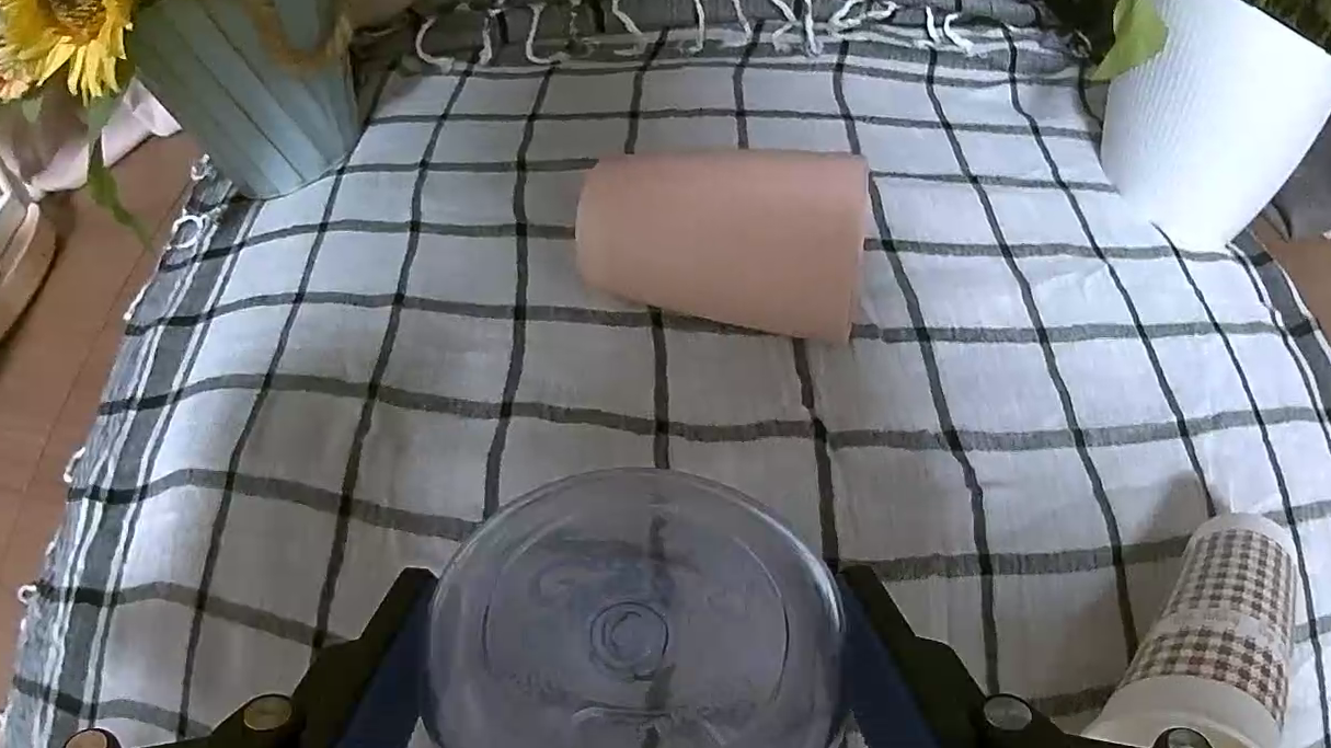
Is the pink cup narrow enough to grasp if the fingers open to 30 millimetres?
1. Yes 2. No
=> 2
quick one: does the pink cup move right or left to get to the sunflower vase?
1. right 2. left
=> 2
To reach the sunflower vase, which vertical direction in the picture must the checked cloth at (734, 417) travel?
1. up 2. down
=> 1
Which way along the image's horizontal axis does the checked cloth at (734, 417) need to go to meet the sunflower vase? Pick left or right.
1. right 2. left
=> 2
Against the sunflower vase, is the pink cup down or up in the picture?
1. down 2. up
=> 1
